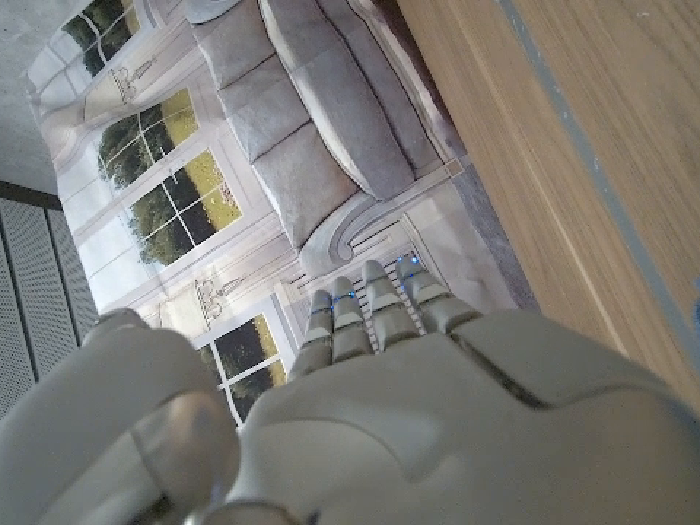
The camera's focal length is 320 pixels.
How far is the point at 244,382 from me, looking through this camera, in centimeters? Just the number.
61.8
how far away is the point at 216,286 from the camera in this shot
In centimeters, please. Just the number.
66.2
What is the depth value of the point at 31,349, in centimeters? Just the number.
112.0
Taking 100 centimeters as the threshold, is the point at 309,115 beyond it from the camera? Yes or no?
No.
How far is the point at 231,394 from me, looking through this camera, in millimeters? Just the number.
618
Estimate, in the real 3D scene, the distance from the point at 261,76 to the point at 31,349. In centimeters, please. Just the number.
137.3
